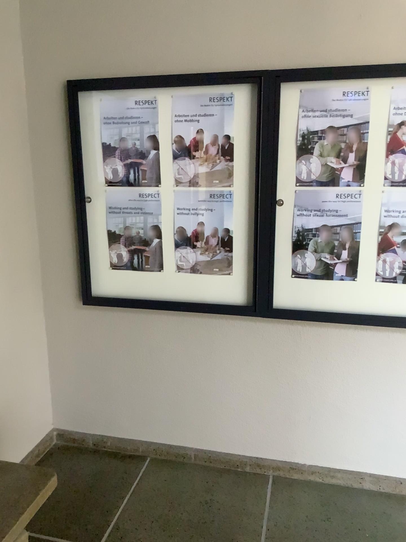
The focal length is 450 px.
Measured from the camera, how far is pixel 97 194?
90.6 inches

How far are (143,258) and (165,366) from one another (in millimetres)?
600

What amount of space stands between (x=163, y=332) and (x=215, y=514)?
0.90 metres

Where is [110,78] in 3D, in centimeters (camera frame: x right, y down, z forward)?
(-44, -89, 217)

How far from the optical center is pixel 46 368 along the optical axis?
8.52 ft

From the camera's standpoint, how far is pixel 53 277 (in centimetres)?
249

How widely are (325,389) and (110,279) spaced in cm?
124

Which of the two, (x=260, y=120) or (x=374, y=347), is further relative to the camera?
(x=374, y=347)

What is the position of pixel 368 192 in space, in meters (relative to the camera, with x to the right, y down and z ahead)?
(0.74, -0.32, 2.01)

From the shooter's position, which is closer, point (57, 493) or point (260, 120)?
point (260, 120)

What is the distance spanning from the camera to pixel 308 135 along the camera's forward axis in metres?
2.01

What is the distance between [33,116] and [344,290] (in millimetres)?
1762

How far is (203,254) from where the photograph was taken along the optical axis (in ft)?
7.41

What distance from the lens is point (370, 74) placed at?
1868 mm

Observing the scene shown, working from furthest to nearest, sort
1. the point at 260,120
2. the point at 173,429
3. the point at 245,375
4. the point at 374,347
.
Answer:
the point at 173,429 > the point at 245,375 > the point at 374,347 > the point at 260,120

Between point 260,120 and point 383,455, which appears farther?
point 383,455

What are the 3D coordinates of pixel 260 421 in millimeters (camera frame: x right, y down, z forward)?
(304, 820, 2383)

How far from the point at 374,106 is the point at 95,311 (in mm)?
1694

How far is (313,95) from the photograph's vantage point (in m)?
1.98

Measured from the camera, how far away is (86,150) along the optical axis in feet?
7.36

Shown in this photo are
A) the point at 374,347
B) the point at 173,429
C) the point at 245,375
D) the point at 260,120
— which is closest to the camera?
the point at 260,120

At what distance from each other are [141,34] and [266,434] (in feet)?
6.80

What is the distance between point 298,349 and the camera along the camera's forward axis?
2256 mm
